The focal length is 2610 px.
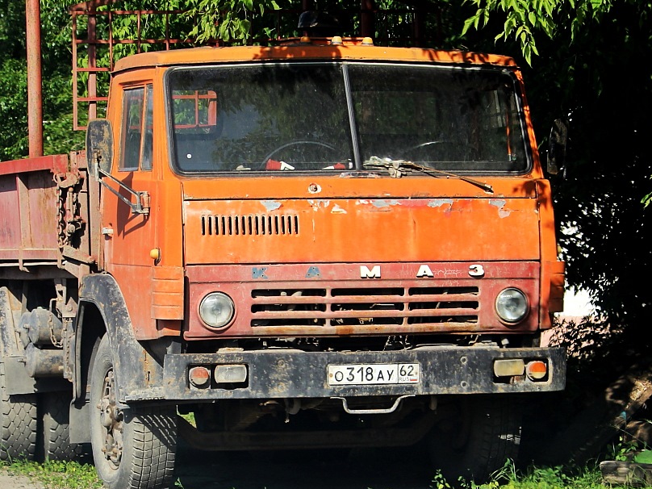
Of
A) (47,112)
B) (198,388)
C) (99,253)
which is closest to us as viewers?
(198,388)

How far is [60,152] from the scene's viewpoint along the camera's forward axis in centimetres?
3908

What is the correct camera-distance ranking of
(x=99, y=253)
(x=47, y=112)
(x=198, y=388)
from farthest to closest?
1. (x=47, y=112)
2. (x=99, y=253)
3. (x=198, y=388)

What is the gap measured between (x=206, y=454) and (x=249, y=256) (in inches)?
237

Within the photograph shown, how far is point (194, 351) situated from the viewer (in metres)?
14.4

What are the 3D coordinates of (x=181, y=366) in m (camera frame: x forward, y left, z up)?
(13.88, 0.77, -0.65)

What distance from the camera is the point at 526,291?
14675 mm

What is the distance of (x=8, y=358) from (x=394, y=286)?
600 cm

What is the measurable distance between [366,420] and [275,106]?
2.16 meters

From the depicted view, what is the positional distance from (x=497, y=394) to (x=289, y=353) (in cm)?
170

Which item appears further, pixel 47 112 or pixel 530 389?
pixel 47 112

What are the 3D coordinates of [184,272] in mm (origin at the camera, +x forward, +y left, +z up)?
(13905, 754, -148)

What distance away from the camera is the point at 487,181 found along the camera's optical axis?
582 inches

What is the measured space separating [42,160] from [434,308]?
4.46 metres

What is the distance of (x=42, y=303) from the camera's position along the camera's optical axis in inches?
776

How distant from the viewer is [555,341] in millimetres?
23912

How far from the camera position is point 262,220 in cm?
1413

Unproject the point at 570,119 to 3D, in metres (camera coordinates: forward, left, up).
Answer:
(19.15, -1.79, 0.91)

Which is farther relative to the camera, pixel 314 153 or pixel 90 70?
pixel 90 70

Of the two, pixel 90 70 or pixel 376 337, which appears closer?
pixel 376 337

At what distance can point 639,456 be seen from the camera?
54.3ft

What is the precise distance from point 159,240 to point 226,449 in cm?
203

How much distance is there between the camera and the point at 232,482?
56.7ft
